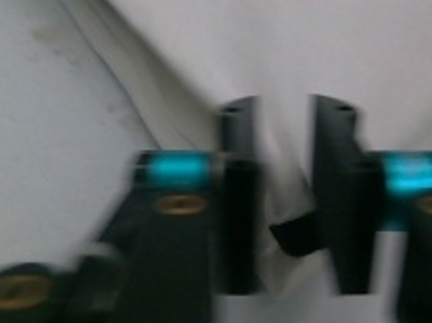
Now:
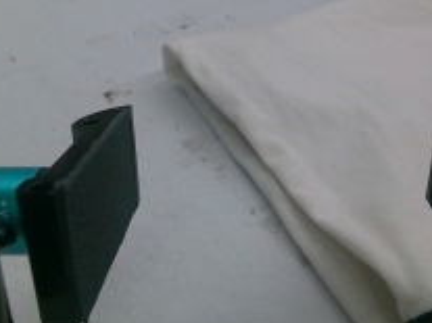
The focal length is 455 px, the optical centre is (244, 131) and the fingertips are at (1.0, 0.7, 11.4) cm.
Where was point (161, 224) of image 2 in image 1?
out of view
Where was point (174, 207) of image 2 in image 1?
[13, 106]
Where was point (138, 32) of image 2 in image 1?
out of view
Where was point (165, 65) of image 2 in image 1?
out of view
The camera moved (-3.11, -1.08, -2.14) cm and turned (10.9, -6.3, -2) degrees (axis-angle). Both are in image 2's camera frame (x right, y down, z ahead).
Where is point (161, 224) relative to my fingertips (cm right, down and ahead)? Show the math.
Match in image 1: out of view, so can't triangulate
Depth ≈ 16.6 cm
Right of the camera = (x - centre x) * depth / focal length = (161 - 244) * 16.6 / 455 = -3.0 cm
Down from the camera = (y - centre y) * depth / focal length = (224 - 131) * 16.6 / 455 = 3.4 cm
Offset = (right, down, depth) - fingertips = (-3.0, 3.4, 16.6) - (1.0, 0.7, 11.4) = (-4.0, 2.7, 5.2) cm
Between the fingers? no
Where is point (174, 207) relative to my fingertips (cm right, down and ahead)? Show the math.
Match in image 1: (13, 106)
Lens distortion: small
Without the rotation = (13, 106) rotated by (-10.9, 6.3, 2) degrees = (71, 185)
Disparity in x = 71 - 174 = -103 px
Pixels from centre = 71 - 244 = -173 px
Depth = (focal length * move right - pixels from centre * move ahead) / disparity = (455 * (-3.11) - (-173) * (-2.14)) / (-103) = (-1415.05 - 370.22) / (-103) = -1785.27 / (-103) = 17.3 cm
Right of the camera = (x - centre x) * depth / focal length = (174 - 244) * 17.3 / 455 = -2.7 cm
Down from the camera = (y - centre y) * depth / focal length = (207 - 131) * 17.3 / 455 = 2.9 cm
Offset = (right, down, depth) - fingertips = (-2.7, 2.9, 17.3) - (1.0, 0.7, 11.4) = (-3.7, 2.2, 5.9) cm
Between the fingers? no
